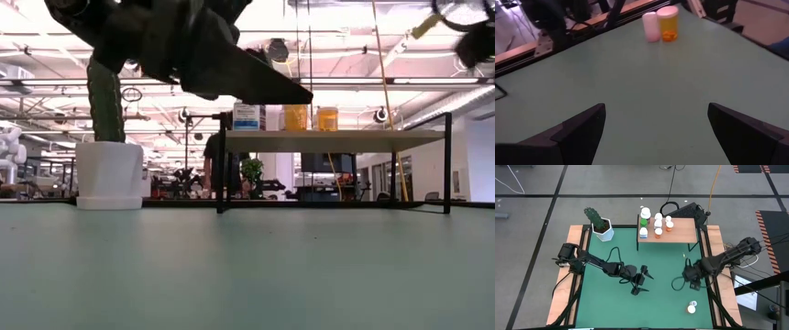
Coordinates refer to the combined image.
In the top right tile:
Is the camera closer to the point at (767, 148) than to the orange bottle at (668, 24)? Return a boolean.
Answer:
True
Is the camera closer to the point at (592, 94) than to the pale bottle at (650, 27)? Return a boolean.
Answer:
True
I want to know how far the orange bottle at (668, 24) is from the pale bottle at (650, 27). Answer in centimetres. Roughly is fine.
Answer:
Approximately 4 cm.
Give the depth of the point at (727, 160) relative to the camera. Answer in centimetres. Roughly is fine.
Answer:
The point at (727, 160) sits about 18 cm away.
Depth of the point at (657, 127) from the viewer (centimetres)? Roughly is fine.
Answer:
22 cm from the camera.
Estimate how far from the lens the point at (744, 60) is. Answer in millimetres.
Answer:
It's 269 mm away.
